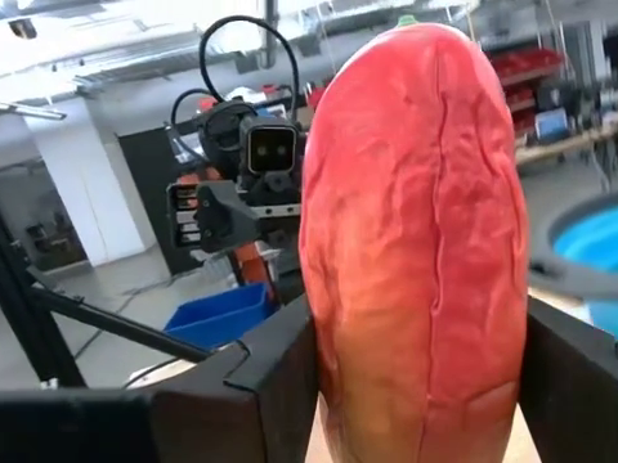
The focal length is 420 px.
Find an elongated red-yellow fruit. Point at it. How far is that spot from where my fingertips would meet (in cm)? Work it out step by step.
Where the fingertips would meet: at (409, 303), depth ~ 10.9 cm
Elongated red-yellow fruit: at (413, 214), depth ~ 7.6 cm
Forward = object depth - fingertip depth = 7.6 - 10.9 = -3.3 cm
Right of the fingertips ~ -0.2 cm
Down from the fingertips ~ -2.2 cm
Total distance = sqrt(forward**2 + right**2 + down**2) = sqrt((-3.3)**2 + (-0.2)**2 + (-2.2)**2) = 4.0 cm
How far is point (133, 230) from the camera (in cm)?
488.2
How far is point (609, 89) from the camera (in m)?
4.94
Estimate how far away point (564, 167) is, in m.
4.94
